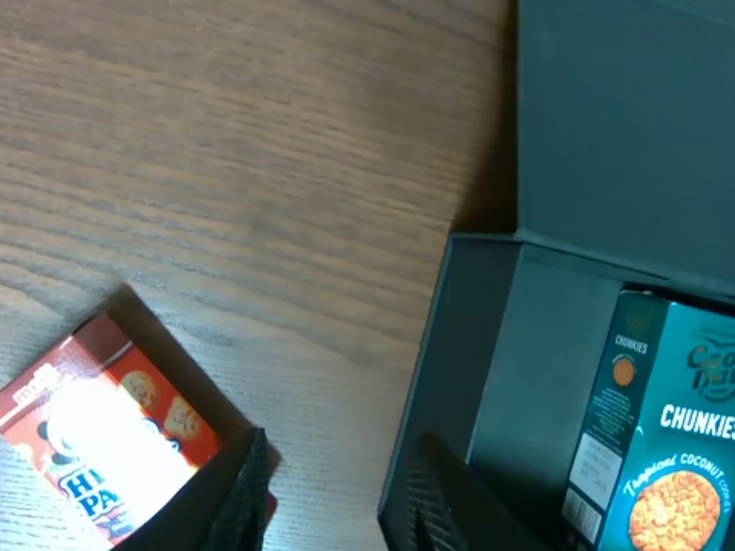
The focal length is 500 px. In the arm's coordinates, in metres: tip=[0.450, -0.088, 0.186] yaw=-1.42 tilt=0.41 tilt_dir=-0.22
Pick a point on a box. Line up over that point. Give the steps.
Box: at (689, 360)
Going straight down, the gripper lands at: (280, 308)
Error right in the image ≈ 0.222 m
Error up in the image ≈ -0.026 m
Image right, in the arm's axes = (cos(yaw), sin(yaw)) = (cos(-1.42), sin(-1.42)) = (0.150, -0.989)
Image up, in the arm's axes = (-sin(yaw), cos(yaw)) = (0.989, 0.150)
Move = error right × image right + error up × image up = 0.222 × (0.150, -0.989) + (-0.026) × (0.989, 0.150) = (0.008, -0.223) m
New position = tip + move = (0.450, -0.088) + (0.008, -0.223) = (0.458, -0.311) m
Length of the move = √(0.008² + (-0.223)²) = 0.223 m
Already lined up (within 0.02 m)? 0.223 ≥ 0.02, so no
